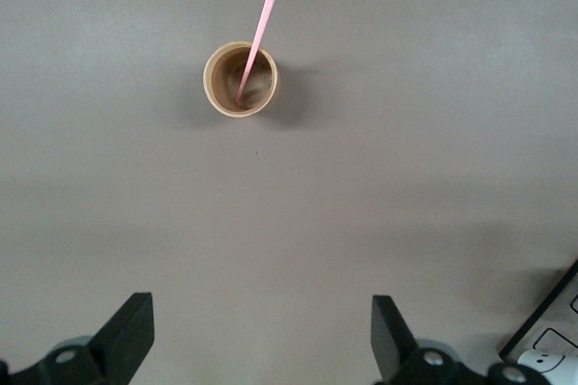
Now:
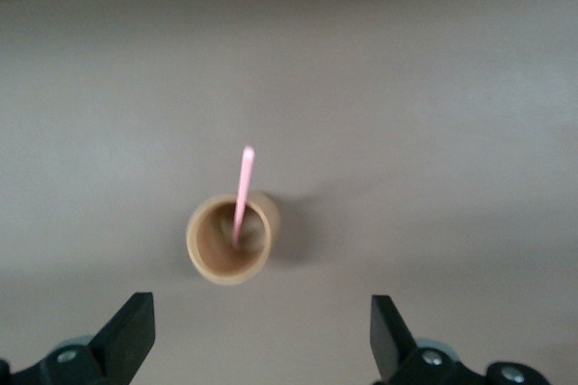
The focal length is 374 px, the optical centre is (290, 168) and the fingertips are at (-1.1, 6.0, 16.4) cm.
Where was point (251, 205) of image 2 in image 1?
[264, 52]
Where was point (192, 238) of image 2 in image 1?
[208, 74]
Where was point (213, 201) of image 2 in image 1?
[230, 46]
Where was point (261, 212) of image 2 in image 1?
[272, 58]
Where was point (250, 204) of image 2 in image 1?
[263, 52]
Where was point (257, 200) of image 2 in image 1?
[269, 53]
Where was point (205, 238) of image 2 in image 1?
[216, 81]
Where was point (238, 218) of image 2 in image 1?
[249, 64]
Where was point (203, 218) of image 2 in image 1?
[219, 62]
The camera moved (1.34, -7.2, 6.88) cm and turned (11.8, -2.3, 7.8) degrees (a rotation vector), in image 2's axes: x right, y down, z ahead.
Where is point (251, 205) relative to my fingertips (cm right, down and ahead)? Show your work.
In image 1: (264, 52)
Lens distortion: small
Without the rotation = (264, 52) rotated by (-11.8, 2.3, -7.8) degrees = (270, 136)
Disparity in y = 136 - 205 = -69 px
Pixels from centre = 136 - 168 = -32 px
Depth = (focal length * move down - pixels from centre * move ahead) / disparity = (374 * (-7.2) - (-32) * 6.88) / (-69) = (-2692.8 - (-220.16)) / (-69) = -2472.64 / (-69) = 35.8 cm
Right of the camera = (x - centre x) * depth / focal length = (251 - 290) * 35.8 / 374 = -3.7 cm
Down from the camera = (y - centre y) * depth / focal length = (205 - 168) * 35.8 / 374 = 3.5 cm
From the fingertips = (right, down, depth) - fingertips = (-3.7, 3.5, 35.8) - (-1.1, 6.0, 16.4) = (-2.6, -2.5, 19.4) cm
If I closed now, would that point be between the fingertips? no
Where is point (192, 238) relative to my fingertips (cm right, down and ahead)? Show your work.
In image 1: (208, 74)
Lens distortion: small
Without the rotation = (208, 74) rotated by (-11.8, 2.3, -7.8) degrees = (219, 164)
Disparity in y = 164 - 238 = -74 px
Pixels from centre = 164 - 168 = -4 px
Depth = (focal length * move down - pixels from centre * move ahead) / disparity = (374 * (-7.2) - (-4) * 6.88) / (-74) = (-2692.8 - (-27.52)) / (-74) = -2665.28 / (-74) = 36.0 cm
Right of the camera = (x - centre x) * depth / focal length = (192 - 290) * 36.0 / 374 = -9.4 cm
Down from the camera = (y - centre y) * depth / focal length = (238 - 168) * 36.0 / 374 = 6.7 cm
From the fingertips = (right, down, depth) - fingertips = (-9.4, 6.7, 36.0) - (-1.1, 6.0, 16.4) = (-8.3, 0.7, 19.6) cm
If I closed now, would that point be between the fingertips? no
